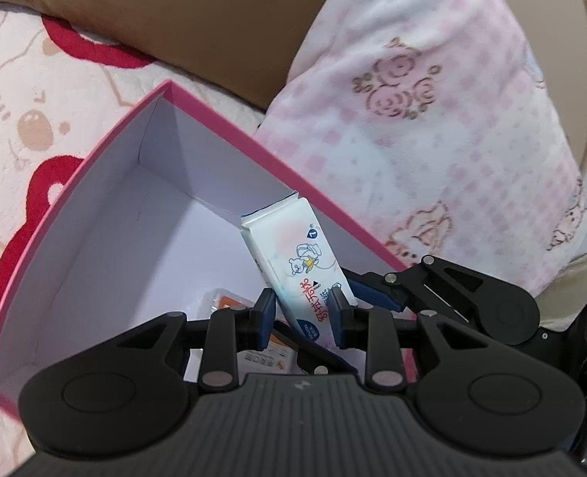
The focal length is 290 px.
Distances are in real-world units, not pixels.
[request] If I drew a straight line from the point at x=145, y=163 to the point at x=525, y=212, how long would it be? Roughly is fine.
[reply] 46 cm
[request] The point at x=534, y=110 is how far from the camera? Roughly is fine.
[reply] 23 cm
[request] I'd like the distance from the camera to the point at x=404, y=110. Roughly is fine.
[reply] 22 cm
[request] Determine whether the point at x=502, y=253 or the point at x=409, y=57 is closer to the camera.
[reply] the point at x=409, y=57
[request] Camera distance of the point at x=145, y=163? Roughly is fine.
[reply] 22 cm
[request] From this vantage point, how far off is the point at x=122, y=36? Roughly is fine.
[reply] 21 cm
